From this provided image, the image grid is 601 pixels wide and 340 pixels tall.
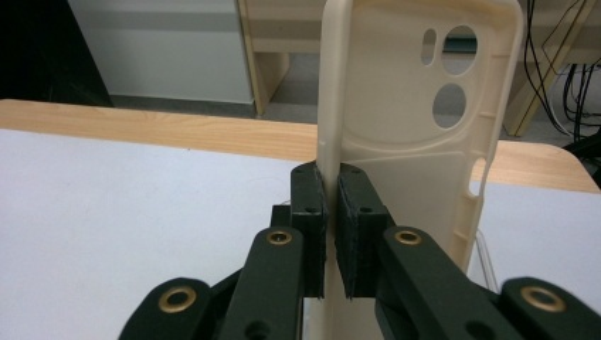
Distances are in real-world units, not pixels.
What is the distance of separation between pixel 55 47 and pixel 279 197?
1.38 m

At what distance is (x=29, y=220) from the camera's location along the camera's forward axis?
263 mm

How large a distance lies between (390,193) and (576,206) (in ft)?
0.68

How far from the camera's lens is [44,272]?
223mm

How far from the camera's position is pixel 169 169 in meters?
0.30

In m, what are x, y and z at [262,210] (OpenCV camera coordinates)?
(-0.030, 0.034, 0.256)

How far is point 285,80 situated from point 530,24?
1184mm

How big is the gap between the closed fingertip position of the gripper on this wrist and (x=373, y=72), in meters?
0.05

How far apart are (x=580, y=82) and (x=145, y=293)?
5.273 ft

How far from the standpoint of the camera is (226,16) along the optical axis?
1256mm

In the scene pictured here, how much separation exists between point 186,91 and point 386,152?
1.56 meters

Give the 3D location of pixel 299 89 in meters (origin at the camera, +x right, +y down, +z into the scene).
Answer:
(0.001, -0.449, 1.741)

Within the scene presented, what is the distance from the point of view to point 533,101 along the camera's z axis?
1211mm

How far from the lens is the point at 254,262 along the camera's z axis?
62 mm

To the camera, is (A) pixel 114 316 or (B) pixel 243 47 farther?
(B) pixel 243 47

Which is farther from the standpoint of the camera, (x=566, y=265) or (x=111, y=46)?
(x=111, y=46)

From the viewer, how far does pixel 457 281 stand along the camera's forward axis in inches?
2.22

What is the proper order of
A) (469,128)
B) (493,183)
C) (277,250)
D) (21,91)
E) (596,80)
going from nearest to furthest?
(277,250) < (469,128) < (493,183) < (21,91) < (596,80)

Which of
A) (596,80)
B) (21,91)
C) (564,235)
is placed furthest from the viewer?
(596,80)

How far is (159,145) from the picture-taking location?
36.9 centimetres

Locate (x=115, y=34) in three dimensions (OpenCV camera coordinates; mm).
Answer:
(-845, -619, 1403)

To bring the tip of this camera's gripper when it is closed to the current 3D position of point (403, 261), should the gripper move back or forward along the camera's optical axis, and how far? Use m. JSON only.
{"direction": "back", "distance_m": 0.050}

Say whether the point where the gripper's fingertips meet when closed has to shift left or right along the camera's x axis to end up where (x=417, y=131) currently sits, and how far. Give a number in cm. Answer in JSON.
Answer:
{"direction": "right", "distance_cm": 4.3}

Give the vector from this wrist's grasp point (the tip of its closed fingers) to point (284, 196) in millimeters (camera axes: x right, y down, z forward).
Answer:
(-22, 17, 155)

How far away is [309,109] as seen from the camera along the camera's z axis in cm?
158.1

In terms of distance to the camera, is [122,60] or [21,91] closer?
[21,91]

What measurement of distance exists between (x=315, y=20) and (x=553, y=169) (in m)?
1.10
